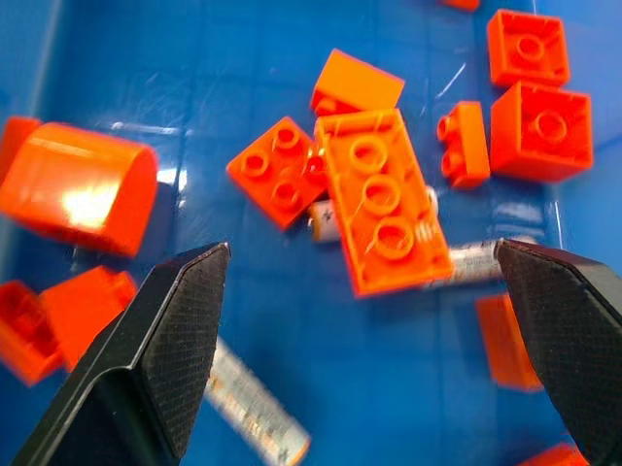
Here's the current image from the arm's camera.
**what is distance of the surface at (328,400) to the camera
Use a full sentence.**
The distance from the camera to the surface at (328,400) comes out to 13.2 cm.

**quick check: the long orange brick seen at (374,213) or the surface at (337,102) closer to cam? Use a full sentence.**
Measured from the camera, the closer of the long orange brick seen at (374,213) and the surface at (337,102) is the long orange brick seen at (374,213).

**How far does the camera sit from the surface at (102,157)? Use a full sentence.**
The camera is separated from the surface at (102,157) by 11.0 cm.

